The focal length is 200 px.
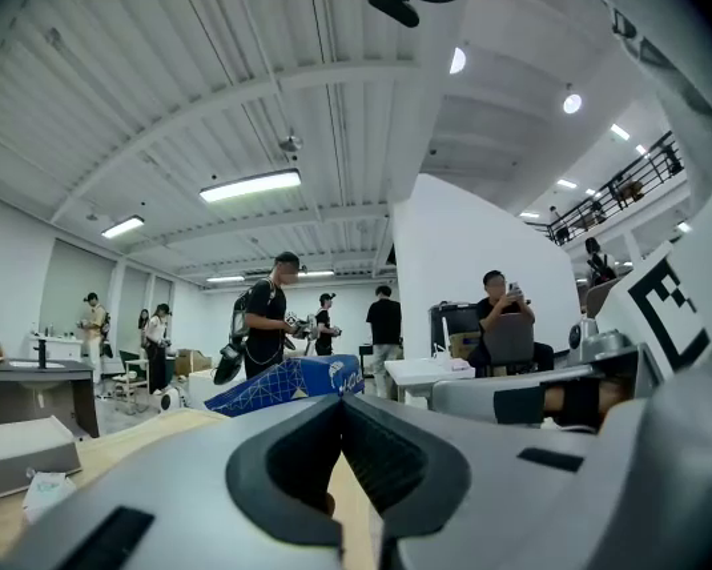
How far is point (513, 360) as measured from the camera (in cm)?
140.0

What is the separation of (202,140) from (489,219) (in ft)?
14.328

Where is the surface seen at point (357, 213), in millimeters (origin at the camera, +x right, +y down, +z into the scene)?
(28, -1040, 2868)

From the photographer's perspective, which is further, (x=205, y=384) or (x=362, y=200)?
(x=362, y=200)

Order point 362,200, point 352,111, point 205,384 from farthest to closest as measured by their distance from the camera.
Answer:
point 362,200 → point 205,384 → point 352,111

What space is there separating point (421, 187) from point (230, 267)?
176.00 inches

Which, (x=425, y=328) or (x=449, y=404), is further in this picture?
(x=425, y=328)

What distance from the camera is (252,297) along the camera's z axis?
50.36 inches

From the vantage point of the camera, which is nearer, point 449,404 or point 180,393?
point 449,404

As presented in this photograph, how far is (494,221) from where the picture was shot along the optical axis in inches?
131.03

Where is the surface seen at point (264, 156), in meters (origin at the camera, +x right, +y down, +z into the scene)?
(-0.949, -1.390, 1.827)

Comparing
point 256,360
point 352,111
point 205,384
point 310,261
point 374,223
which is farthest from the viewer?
point 310,261

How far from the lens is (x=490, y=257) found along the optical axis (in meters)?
3.015

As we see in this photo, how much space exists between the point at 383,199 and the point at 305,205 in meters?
1.142

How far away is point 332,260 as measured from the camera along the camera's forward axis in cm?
450.8

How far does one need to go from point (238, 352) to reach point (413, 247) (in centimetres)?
205.4

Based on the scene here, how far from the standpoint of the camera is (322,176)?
2284 mm

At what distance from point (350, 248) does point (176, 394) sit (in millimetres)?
3927

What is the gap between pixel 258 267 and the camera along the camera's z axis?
4.432 metres

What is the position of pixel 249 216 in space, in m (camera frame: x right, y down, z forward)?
(-1.662, -1.109, 2.855)

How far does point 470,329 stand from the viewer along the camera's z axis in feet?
7.106

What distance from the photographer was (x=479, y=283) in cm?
281.7

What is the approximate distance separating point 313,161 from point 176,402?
9.973 feet
